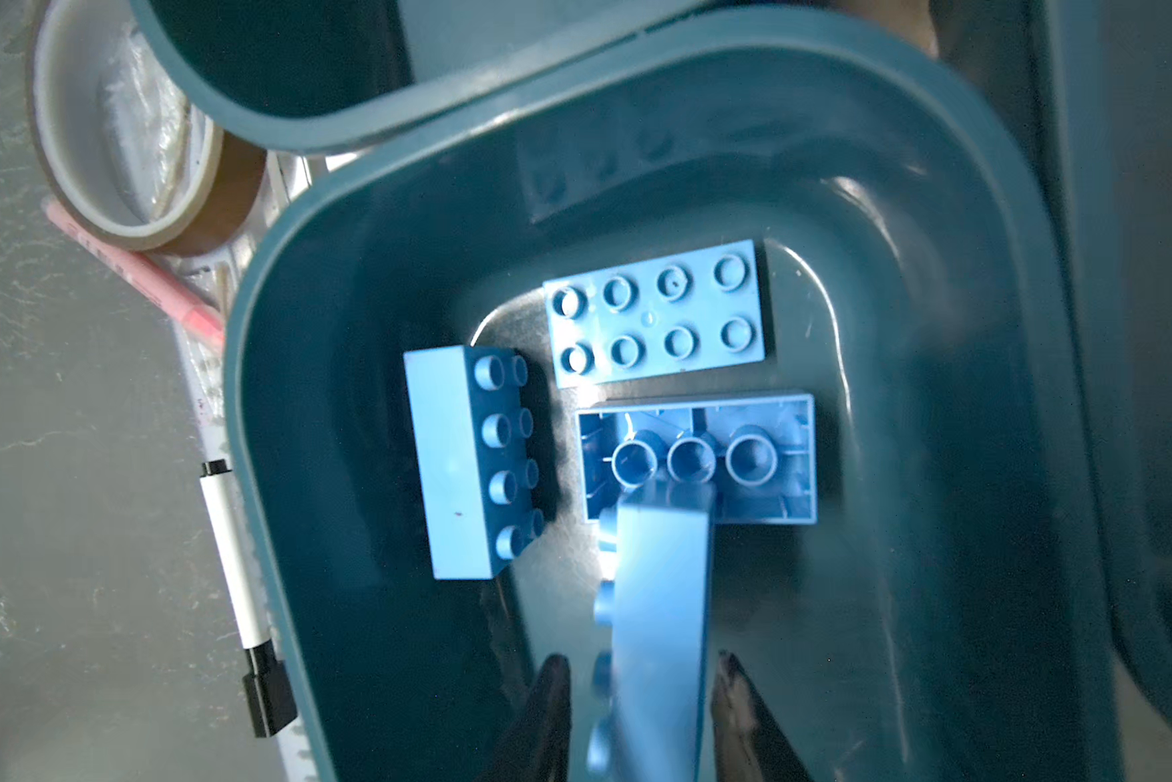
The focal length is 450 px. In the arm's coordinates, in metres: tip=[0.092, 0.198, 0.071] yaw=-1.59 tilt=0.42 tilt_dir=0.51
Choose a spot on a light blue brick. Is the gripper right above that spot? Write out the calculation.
Light blue brick: at (664, 597)
Where the gripper would land: (625, 677)
Gap right in the picture ≈ 0.009 m
Gap up in the picture ≈ 0.018 m
Picture right, in the arm's axes = (cos(yaw), sin(yaw)) = (cos(-1.59), sin(-1.59)) = (-0.019, -1.000)
Picture up, in the arm's axes = (-sin(yaw), cos(yaw)) = (1.000, -0.019)
Move = gap right * picture right + gap up * picture up = 0.009 * (-0.019, -1.000) + 0.018 * (1.000, -0.019) = (0.018, -0.009) m
Target = tip + move = (0.092, 0.198) + (0.018, -0.009) = (0.110, 0.189) m
Distance to move = sqrt(0.018^2 + (-0.009)^2) = 0.02012 m
Lined up (within 0.02 m)? 0.02012 >= 0.02, so no
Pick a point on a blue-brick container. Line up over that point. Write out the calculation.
Blue-brick container: at (247, 430)
Where the gripper would land: (625, 677)
Gap right in the picture ≈ -0.090 m
Gap up in the picture ≈ 0.047 m
Picture right, in the arm's axes = (cos(yaw), sin(yaw)) = (cos(-1.59), sin(-1.59)) = (-0.019, -1.000)
Picture up, in the arm's axes = (-sin(yaw), cos(yaw)) = (1.000, -0.019)
Move = gap right * picture right + gap up * picture up = -0.090 * (-0.019, -1.000) + 0.047 * (1.000, -0.019) = (0.049, 0.089) m
Target = tip + move = (0.092, 0.198) + (0.049, 0.089) = (0.141, 0.287) m
Distance to move = sqrt(0.049^2 + 0.089^2) = 0.102 m
Lined up already (within 0.02 m)? 0.102 >= 0.02, so no
